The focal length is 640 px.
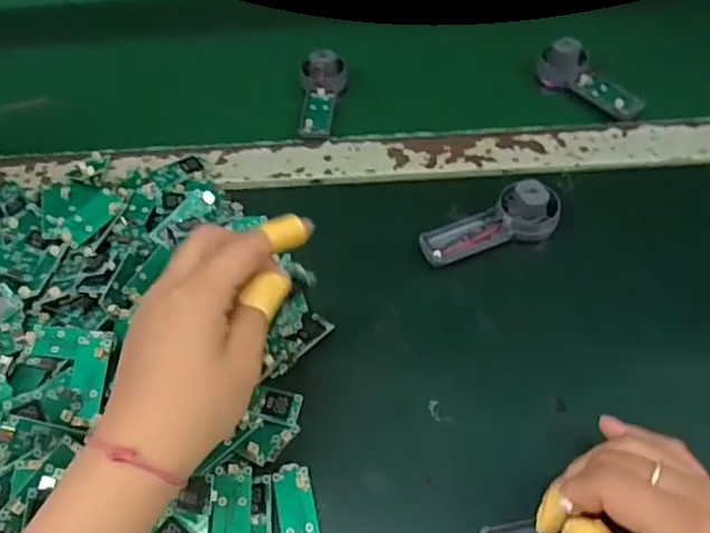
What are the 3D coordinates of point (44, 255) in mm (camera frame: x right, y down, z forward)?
(-202, -7, 408)

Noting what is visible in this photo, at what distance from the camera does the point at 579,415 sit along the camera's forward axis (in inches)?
13.93

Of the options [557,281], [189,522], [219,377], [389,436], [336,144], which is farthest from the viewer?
[336,144]

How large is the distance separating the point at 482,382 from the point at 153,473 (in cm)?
19.0

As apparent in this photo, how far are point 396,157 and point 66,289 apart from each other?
243mm

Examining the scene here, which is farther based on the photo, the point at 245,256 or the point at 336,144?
the point at 336,144

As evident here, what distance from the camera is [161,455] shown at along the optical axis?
0.842 ft

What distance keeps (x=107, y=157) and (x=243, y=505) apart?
11.50 inches

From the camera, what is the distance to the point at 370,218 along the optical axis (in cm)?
43.3

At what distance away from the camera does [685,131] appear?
1.557 ft

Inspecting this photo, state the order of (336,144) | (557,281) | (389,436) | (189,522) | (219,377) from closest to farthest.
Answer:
1. (219,377)
2. (189,522)
3. (389,436)
4. (557,281)
5. (336,144)

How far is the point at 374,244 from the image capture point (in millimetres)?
423

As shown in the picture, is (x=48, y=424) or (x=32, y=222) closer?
(x=48, y=424)

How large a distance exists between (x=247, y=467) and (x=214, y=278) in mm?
113

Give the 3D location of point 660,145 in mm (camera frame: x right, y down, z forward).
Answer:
(217, -86, 465)

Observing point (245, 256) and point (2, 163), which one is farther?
point (2, 163)

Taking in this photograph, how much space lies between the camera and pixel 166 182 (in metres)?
0.449

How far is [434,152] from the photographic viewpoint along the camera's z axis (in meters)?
0.471

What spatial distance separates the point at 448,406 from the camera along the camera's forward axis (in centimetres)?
35.7

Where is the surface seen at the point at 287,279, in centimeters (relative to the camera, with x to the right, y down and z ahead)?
(-3.3, 0.6, 31.1)

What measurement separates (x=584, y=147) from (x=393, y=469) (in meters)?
0.271

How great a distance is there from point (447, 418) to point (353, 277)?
0.107m

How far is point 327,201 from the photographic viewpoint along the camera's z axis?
44.5 cm
